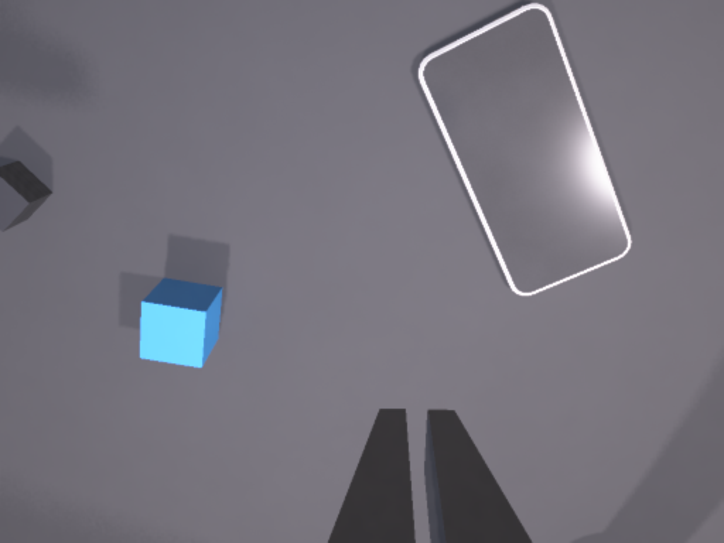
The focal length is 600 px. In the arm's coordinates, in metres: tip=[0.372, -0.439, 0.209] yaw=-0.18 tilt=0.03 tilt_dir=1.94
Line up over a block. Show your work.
Block: at (180, 323)
Going straight down, the gripper lands at: (398, 180)
Gap right in the picture ≈ -0.116 m
Gap up in the picture ≈ -0.072 m
Picture right, in the arm's axes = (cos(yaw), sin(yaw)) = (cos(-0.18), sin(-0.18)) = (0.984, -0.179)
Picture up, in the arm's axes = (-sin(yaw), cos(yaw)) = (0.179, 0.984)
Move = gap right × picture right + gap up × picture up = -0.116 × (0.984, -0.179) + (-0.072) × (0.179, 0.984) = (-0.127, -0.050) m
Target = tip + move = (0.372, -0.439) + (-0.127, -0.050) = (0.245, -0.489) m
Distance to move = √((-0.127)² + (-0.050)²) = 0.136 m
Lined up before the move (within 0.02 m)? 0.136 ≥ 0.02, so no
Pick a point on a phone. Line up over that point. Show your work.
Phone: at (526, 150)
Going straight down, the gripper lands at: (398, 180)
Gap right in the picture ≈ 0.066 m
Gap up in the picture ≈ 0.018 m
Picture right, in the arm's axes = (cos(yaw), sin(yaw)) = (cos(-0.18), sin(-0.18)) = (0.984, -0.179)
Picture up, in the arm's axes = (-sin(yaw), cos(yaw)) = (0.179, 0.984)
Move = gap right × picture right + gap up × picture up = 0.066 × (0.984, -0.179) + 0.018 × (0.179, 0.984) = (0.068, 0.006) m
Target = tip + move = (0.372, -0.439) + (0.068, 0.006) = (0.440, -0.433) m
Distance to move = √(0.068² + 0.006²) = 0.068 m
Lined up before the move (within 0.02 m)? 0.068 ≥ 0.02, so no
